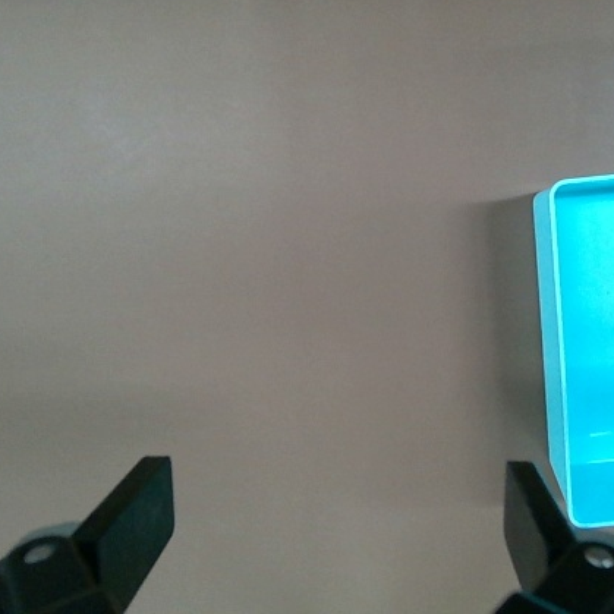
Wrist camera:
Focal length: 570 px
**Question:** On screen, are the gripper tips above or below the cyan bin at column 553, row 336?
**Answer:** below

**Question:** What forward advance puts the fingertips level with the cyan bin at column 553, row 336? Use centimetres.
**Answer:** 37.2

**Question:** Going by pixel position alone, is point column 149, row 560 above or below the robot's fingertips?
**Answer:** below

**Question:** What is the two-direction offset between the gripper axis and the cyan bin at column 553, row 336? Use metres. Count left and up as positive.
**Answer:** (-0.178, -0.052)

